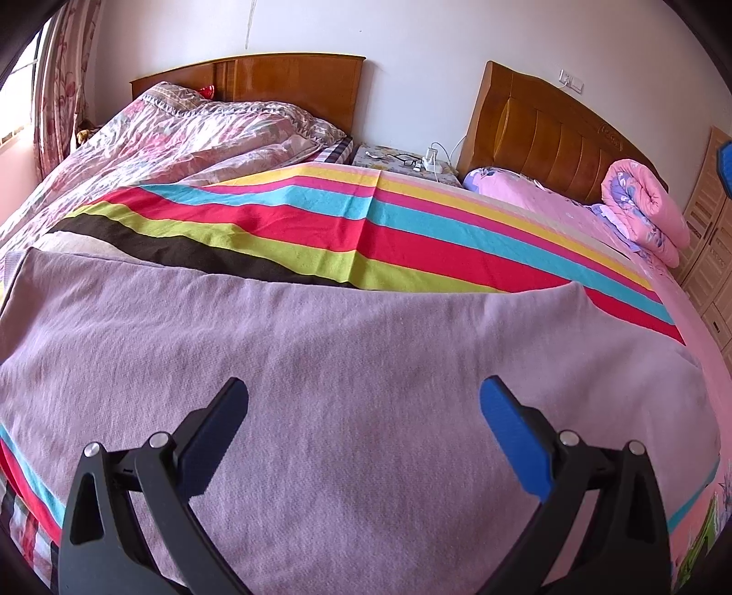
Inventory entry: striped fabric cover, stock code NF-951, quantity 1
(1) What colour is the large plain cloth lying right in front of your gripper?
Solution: Dusty mauve-pink
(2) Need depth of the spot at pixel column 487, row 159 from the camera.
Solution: about 124.5 cm
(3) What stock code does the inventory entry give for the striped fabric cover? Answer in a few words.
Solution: NF-951
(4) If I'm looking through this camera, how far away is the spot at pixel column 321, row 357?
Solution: about 15.7 cm
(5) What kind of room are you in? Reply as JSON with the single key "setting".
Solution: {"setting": "bedroom"}
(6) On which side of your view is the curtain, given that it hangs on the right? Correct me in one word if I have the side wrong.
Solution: Left
